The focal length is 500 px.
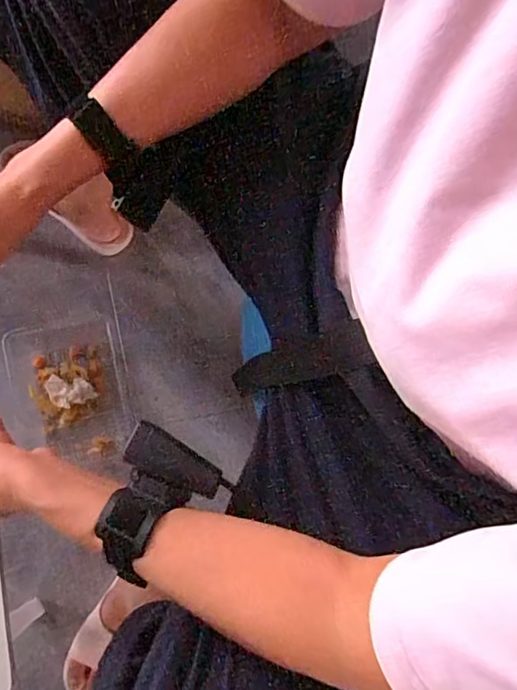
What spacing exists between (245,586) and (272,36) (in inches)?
13.88

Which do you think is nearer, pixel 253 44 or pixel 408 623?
pixel 408 623

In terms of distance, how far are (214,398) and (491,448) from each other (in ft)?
1.787

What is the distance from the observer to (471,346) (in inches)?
9.63

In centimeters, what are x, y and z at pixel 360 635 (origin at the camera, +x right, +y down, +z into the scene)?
(4.6, 14.6, 26.5)

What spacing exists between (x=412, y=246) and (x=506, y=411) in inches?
3.26

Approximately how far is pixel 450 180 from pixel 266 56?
194mm

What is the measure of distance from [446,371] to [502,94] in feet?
0.374

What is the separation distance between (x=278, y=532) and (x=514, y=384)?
0.163 m

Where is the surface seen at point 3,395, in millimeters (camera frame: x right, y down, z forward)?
(-376, 75, 666)

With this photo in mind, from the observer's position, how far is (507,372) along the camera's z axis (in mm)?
234

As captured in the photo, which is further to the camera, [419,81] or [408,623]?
[419,81]

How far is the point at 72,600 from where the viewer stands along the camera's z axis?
25.55 inches

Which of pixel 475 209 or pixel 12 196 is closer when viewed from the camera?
pixel 475 209

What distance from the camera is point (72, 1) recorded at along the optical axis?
615 millimetres

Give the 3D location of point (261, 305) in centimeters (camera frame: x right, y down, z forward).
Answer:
(-0.5, -3.2, 44.2)

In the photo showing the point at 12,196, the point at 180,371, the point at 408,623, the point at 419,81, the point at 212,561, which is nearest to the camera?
the point at 408,623

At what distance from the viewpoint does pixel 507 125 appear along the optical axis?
0.744 feet

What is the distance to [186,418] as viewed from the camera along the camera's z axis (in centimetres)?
74.6

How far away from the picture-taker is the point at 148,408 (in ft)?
2.410

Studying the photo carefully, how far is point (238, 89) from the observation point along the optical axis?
0.372 m

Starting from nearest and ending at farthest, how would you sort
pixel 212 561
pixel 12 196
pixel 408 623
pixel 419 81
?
pixel 408 623 < pixel 419 81 < pixel 212 561 < pixel 12 196

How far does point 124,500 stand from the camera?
31.8 centimetres
